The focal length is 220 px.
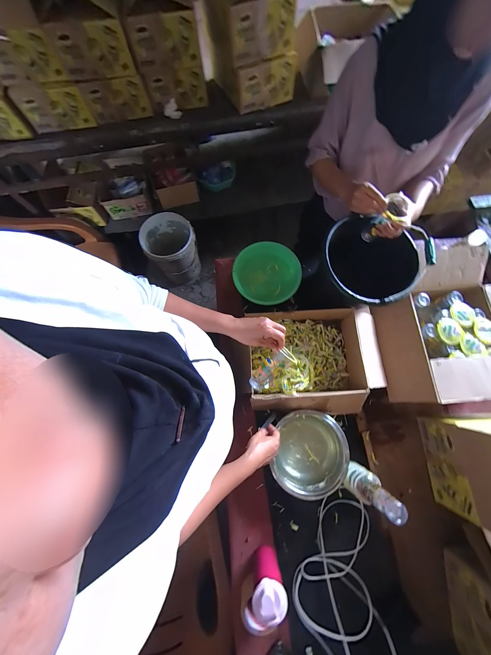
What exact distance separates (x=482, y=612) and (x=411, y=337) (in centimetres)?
66.0

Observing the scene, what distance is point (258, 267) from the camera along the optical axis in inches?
31.85

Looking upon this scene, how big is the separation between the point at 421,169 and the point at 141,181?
125.8 centimetres

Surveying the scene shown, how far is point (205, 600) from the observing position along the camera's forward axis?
2.762 ft

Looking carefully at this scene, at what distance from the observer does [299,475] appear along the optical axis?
638 millimetres

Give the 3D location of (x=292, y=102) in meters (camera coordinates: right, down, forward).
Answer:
(0.202, -0.967, 0.933)

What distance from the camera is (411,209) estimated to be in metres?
0.562

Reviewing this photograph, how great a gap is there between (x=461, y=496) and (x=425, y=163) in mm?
895

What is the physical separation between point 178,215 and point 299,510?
1.455 metres

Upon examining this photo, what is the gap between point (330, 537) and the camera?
62.7 cm

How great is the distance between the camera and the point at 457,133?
55.6 centimetres

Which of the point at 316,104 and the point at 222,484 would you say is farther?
the point at 316,104

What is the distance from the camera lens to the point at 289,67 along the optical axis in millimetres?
833

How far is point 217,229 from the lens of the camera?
1559 mm

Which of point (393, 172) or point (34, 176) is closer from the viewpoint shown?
point (393, 172)

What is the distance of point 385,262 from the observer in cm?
62.5

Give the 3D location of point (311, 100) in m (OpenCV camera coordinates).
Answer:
(0.289, -0.985, 0.944)

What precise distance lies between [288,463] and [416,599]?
0.477m

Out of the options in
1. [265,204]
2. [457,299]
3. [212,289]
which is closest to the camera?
[457,299]

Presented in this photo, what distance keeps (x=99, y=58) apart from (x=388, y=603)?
1.844m

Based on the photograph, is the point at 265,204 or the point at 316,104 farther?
the point at 265,204

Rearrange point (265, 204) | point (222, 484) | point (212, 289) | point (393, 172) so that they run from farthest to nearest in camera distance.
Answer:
point (212, 289), point (265, 204), point (393, 172), point (222, 484)

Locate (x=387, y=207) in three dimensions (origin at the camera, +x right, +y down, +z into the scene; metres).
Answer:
(0.347, -0.293, 0.530)
